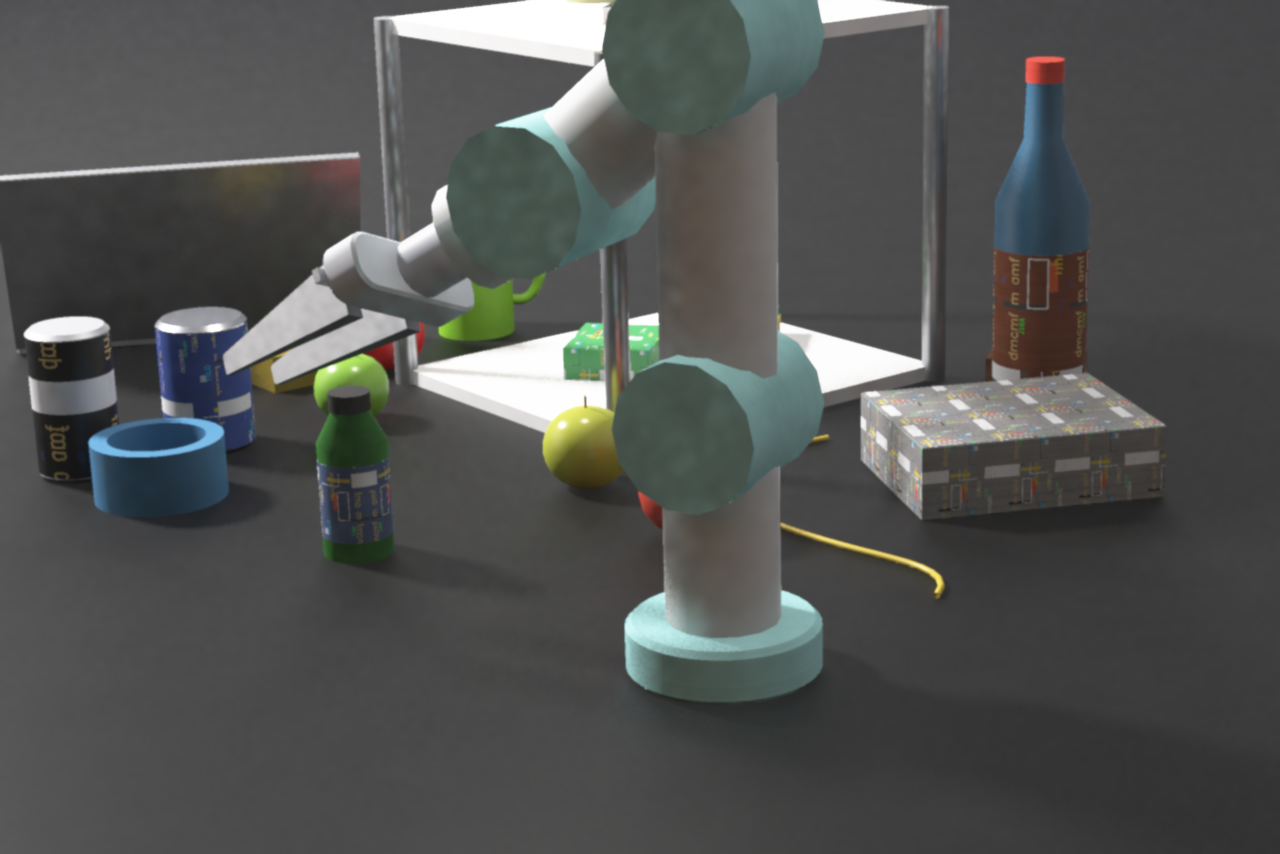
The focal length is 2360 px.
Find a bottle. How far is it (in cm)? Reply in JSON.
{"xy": [1041, 244], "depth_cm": 188.2}
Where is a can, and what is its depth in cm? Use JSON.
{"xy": [204, 371], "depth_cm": 191.1}
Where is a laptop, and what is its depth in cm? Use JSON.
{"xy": [170, 239], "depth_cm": 220.5}
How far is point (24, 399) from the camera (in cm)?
211.7
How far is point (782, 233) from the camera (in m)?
2.694
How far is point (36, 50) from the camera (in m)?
4.412
